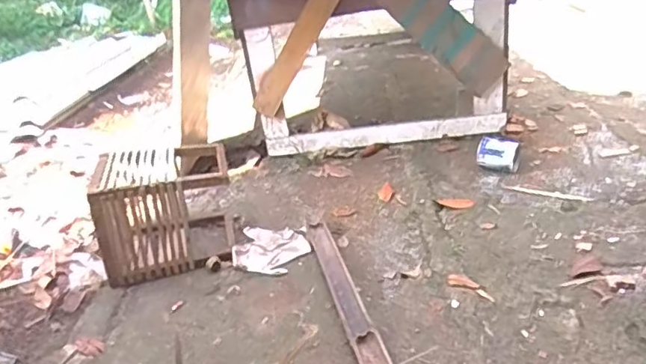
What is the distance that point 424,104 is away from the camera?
274.0cm

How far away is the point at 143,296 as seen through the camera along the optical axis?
148.3cm

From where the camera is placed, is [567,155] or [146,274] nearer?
[146,274]

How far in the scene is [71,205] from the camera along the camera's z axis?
1.971 metres

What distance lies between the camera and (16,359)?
1.310 meters

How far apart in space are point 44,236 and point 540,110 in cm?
200.0

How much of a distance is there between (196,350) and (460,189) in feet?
3.298

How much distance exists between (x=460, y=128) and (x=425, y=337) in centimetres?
115.4

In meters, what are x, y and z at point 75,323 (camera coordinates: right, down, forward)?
(-0.642, 0.367, 1.417)

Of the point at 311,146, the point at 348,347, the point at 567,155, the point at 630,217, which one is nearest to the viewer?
the point at 348,347

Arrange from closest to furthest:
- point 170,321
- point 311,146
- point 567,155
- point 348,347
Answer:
point 348,347 → point 170,321 → point 567,155 → point 311,146

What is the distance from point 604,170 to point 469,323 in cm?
92.8

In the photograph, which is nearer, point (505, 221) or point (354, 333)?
point (354, 333)

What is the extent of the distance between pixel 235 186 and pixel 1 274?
0.801m

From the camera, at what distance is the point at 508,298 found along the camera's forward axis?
1280 mm

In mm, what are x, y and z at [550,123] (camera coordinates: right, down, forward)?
(926, -236, 2226)

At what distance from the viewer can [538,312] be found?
122.9cm

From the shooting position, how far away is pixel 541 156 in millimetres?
1973

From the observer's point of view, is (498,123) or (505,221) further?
(498,123)

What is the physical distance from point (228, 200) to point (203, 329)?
0.684 meters

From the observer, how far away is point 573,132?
6.903ft

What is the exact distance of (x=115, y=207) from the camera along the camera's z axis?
1469 millimetres

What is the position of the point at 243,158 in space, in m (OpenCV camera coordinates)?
(-0.332, -0.098, 2.283)
